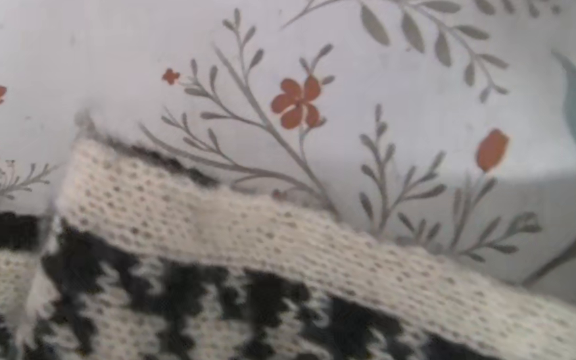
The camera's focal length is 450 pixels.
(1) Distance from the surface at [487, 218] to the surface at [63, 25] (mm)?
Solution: 117
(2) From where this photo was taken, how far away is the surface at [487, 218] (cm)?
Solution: 13.5
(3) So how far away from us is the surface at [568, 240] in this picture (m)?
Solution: 0.140
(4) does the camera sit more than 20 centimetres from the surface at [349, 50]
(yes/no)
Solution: No.
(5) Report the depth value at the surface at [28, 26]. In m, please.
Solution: 0.103
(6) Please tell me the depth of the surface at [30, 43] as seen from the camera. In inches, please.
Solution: 4.1
